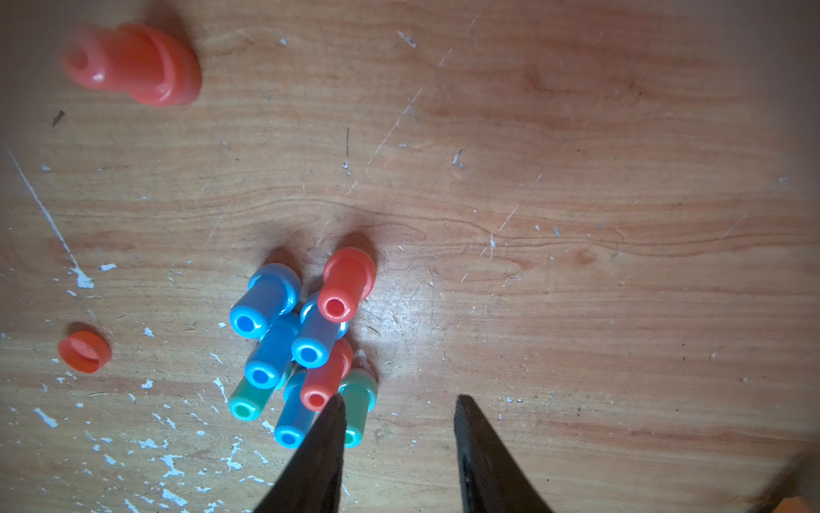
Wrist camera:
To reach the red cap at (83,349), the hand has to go left.
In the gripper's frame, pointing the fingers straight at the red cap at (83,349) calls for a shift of 8.0 in to the left and 1.8 in down.
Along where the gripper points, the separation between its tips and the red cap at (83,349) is 2.8 in.
